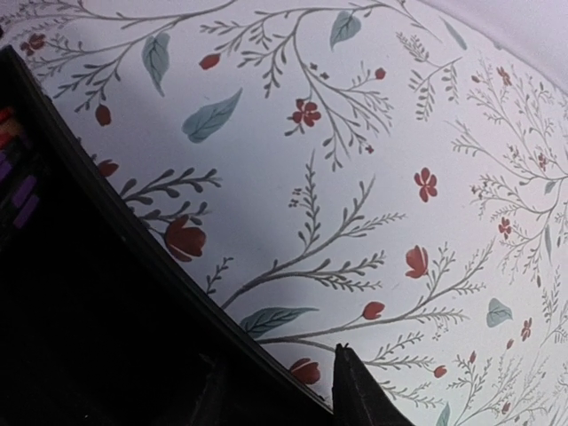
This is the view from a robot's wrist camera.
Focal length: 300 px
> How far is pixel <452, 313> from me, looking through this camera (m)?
about 0.138 m
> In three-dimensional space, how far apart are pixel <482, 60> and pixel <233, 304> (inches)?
about 9.3 in
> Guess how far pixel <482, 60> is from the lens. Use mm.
about 176 mm
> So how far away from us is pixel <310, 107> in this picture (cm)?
about 13.1 cm
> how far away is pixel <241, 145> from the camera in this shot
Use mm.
about 121 mm
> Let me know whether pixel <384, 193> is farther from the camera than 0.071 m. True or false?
true
